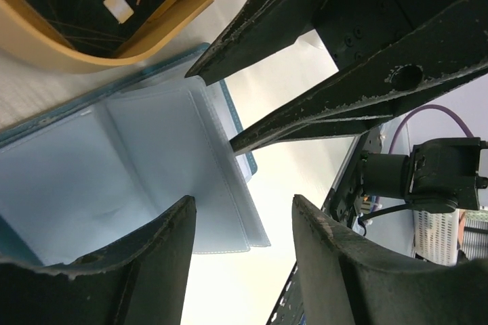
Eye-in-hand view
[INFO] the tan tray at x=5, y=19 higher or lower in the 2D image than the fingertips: Higher.
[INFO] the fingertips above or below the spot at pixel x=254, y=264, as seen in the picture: Above.
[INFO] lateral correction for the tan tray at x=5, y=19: Left.
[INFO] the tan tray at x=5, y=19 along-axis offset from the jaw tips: 0.9 centimetres.
